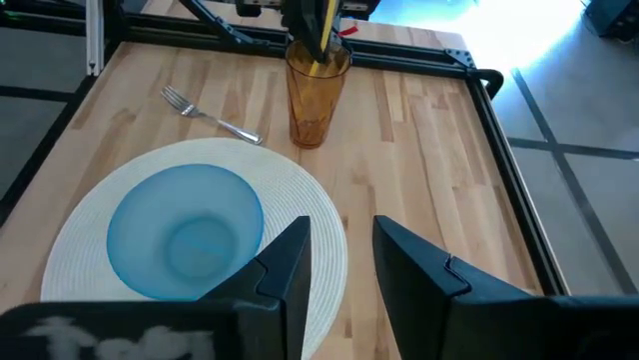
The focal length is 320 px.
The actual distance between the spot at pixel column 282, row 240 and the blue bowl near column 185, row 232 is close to 39.1 cm.
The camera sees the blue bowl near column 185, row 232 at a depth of 43.5 cm.
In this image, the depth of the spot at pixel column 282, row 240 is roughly 8.7 cm.
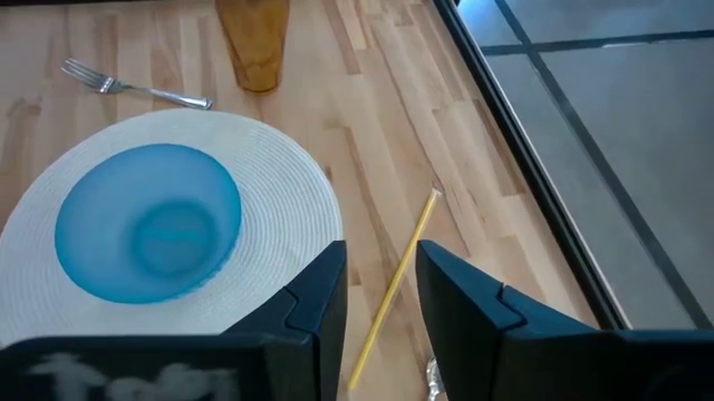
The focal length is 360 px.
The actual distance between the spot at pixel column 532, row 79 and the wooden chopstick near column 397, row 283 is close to 180.1 cm.
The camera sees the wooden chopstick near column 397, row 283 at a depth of 43.2 cm.
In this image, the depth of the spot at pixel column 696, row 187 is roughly 168.6 cm.
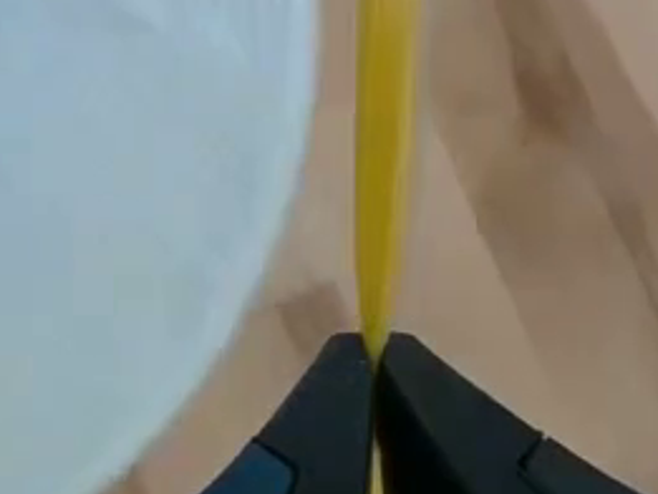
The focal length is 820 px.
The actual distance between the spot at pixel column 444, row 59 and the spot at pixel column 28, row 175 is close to 13.0 cm.
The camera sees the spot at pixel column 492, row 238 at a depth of 24.2 cm.
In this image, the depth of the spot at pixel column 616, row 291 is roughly 24.0 cm.
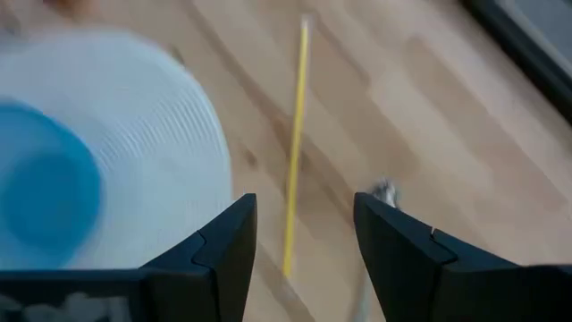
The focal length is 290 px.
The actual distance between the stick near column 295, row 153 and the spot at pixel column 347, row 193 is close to 6.6 cm.
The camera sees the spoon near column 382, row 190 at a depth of 28.3 cm.
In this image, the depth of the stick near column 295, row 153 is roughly 29.8 cm.
